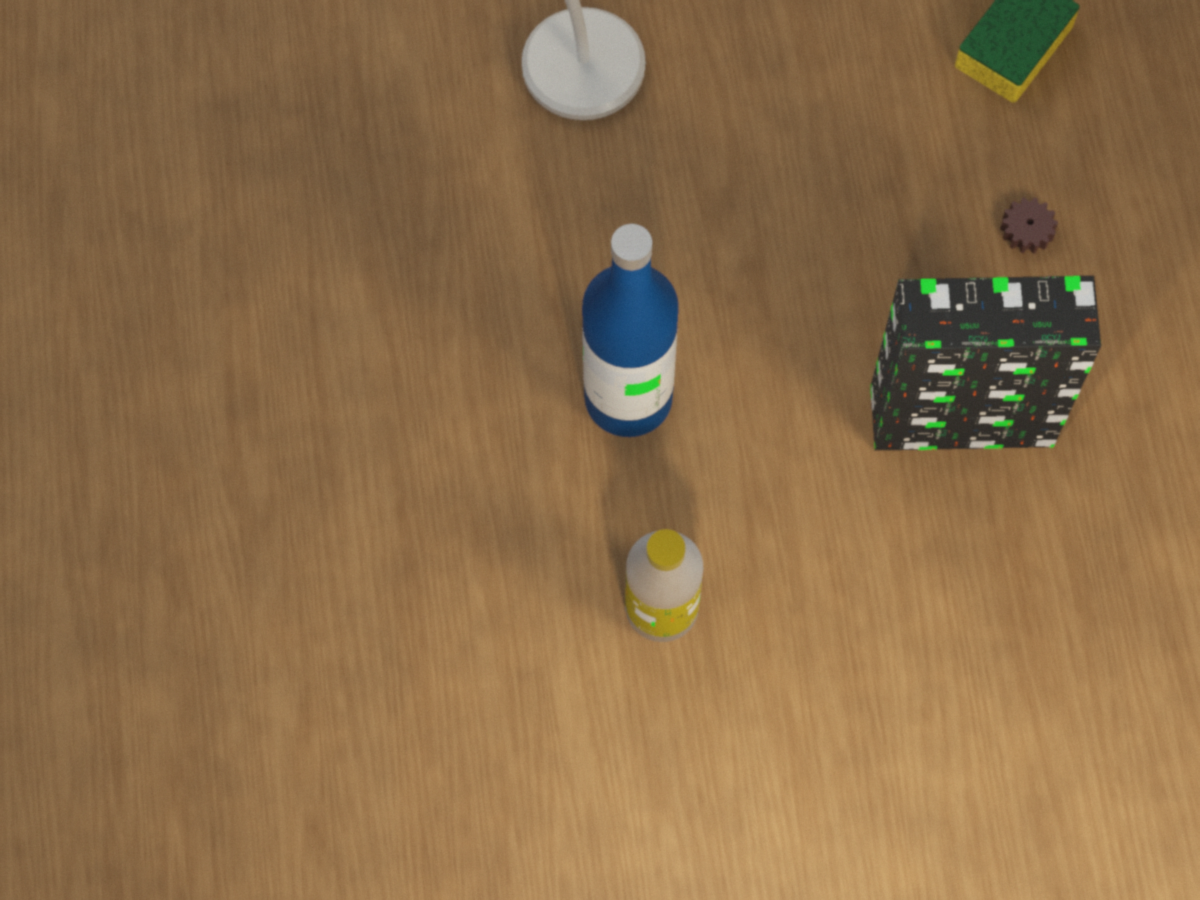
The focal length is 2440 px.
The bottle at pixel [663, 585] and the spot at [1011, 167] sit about 55cm from each other.
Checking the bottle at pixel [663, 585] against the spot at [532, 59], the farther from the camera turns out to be the spot at [532, 59].
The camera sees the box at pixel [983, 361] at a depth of 189cm.
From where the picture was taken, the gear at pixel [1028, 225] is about 213cm away.
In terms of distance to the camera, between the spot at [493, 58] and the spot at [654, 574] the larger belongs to the spot at [493, 58].
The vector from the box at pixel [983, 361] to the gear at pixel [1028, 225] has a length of 28cm.
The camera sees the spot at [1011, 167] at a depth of 217cm.
